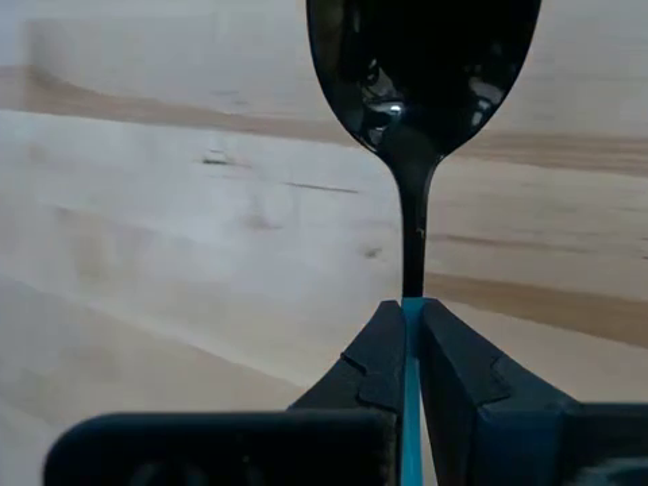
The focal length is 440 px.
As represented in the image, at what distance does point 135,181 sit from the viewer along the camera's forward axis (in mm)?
199

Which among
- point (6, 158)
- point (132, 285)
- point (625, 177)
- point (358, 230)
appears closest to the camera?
point (625, 177)

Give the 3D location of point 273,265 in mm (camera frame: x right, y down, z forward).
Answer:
(-18, 8, 165)

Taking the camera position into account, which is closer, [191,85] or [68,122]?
[191,85]

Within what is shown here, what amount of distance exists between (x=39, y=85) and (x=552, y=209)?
24.1cm

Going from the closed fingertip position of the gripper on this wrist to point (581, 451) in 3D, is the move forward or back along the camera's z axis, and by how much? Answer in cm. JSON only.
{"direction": "back", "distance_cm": 7.2}

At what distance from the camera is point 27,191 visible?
0.240 metres

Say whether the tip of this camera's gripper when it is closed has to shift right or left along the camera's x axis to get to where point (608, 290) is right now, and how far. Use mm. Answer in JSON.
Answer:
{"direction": "right", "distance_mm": 55}

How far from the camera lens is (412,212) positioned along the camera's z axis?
9.9 cm

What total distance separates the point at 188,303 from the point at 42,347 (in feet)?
0.363

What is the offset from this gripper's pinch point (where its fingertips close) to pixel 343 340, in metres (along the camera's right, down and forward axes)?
(-0.015, 0.016, 0.045)

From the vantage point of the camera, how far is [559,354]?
118 millimetres

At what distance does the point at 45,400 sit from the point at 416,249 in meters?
0.236

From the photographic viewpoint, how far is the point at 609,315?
11.1cm

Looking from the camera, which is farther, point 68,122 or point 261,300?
point 68,122

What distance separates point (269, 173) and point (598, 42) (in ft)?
0.362

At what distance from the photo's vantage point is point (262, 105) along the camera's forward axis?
0.531ft

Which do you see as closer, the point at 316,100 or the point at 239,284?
the point at 316,100

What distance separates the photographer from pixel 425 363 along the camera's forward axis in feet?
0.277

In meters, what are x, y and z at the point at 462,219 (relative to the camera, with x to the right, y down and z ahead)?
(0.042, -0.007, 0.129)

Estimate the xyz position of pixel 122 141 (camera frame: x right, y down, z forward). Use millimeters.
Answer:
(-88, -45, 201)

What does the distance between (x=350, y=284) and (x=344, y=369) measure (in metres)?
0.081

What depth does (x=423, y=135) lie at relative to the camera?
95mm

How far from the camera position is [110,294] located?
0.697ft

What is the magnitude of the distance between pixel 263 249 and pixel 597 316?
112 millimetres

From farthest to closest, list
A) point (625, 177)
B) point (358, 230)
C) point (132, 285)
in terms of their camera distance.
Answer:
point (132, 285) > point (358, 230) > point (625, 177)

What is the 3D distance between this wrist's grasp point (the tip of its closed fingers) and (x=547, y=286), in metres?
0.043
